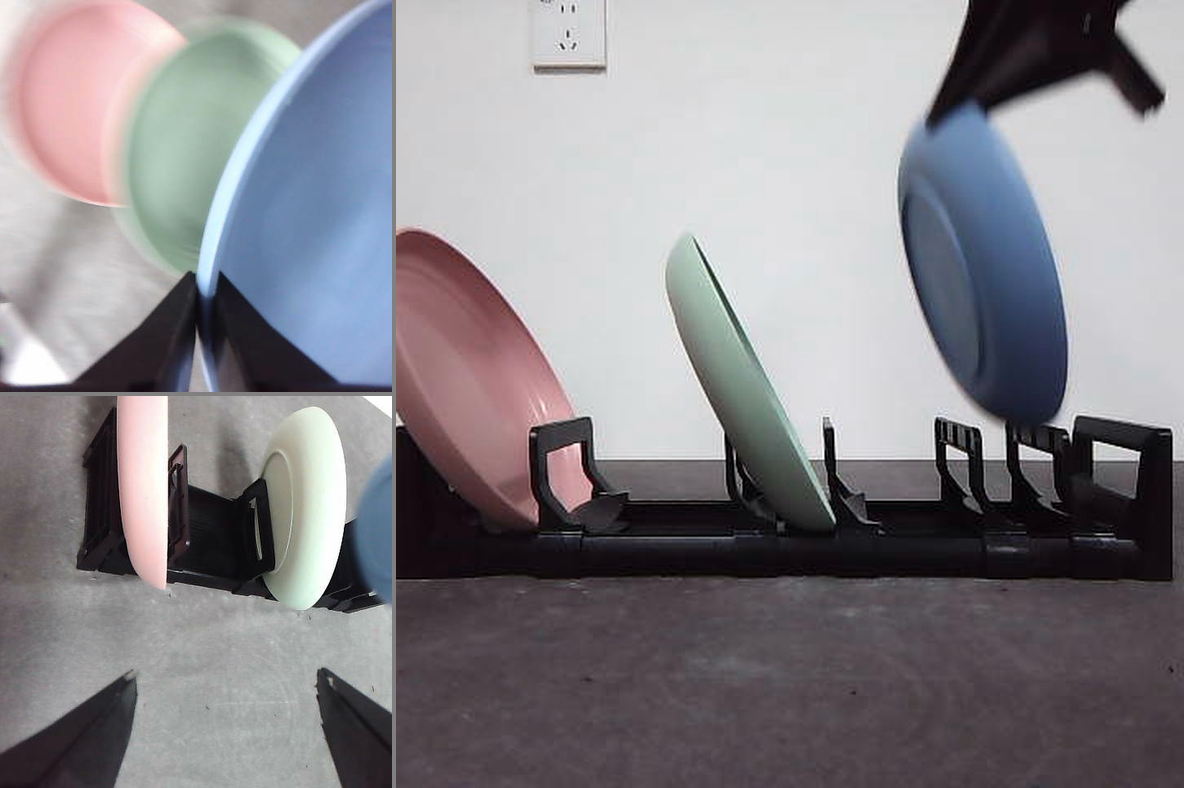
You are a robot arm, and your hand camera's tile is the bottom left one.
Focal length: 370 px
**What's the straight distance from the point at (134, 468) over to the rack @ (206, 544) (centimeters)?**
21.0

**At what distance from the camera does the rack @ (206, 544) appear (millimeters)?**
423

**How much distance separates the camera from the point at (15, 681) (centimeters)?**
29.2

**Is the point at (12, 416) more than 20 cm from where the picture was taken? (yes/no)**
Yes.

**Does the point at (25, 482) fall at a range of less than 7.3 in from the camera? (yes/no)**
No.

